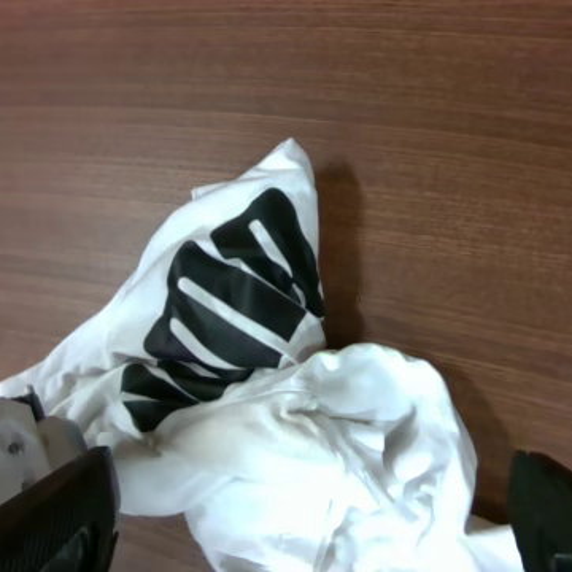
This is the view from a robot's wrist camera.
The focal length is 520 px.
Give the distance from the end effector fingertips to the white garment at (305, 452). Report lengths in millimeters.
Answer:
183
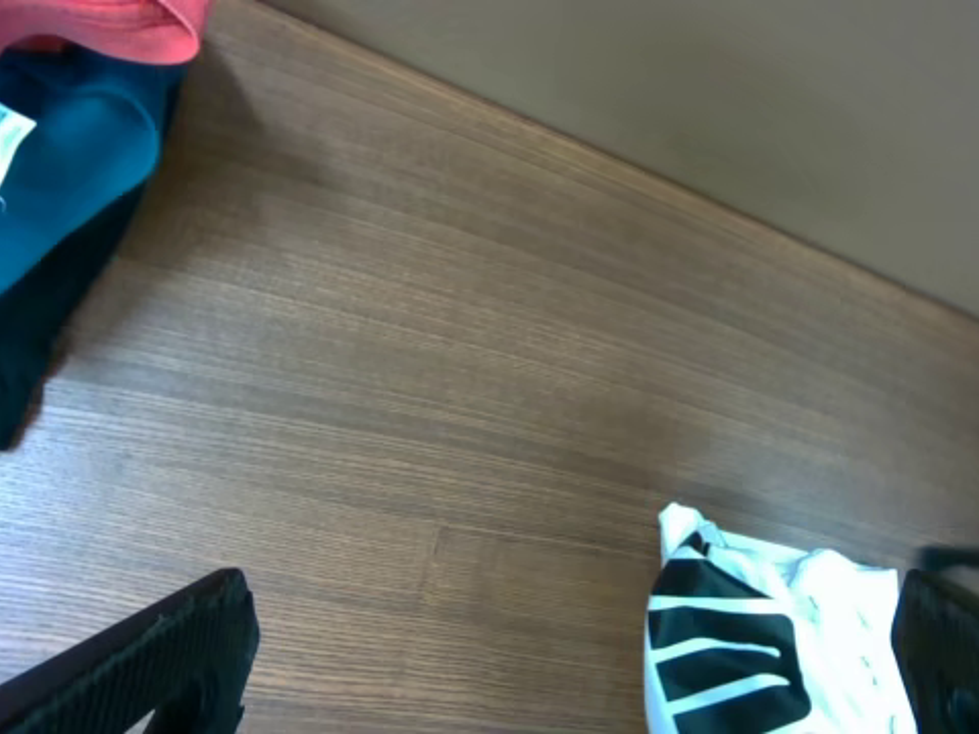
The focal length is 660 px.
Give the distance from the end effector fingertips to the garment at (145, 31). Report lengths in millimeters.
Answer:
280
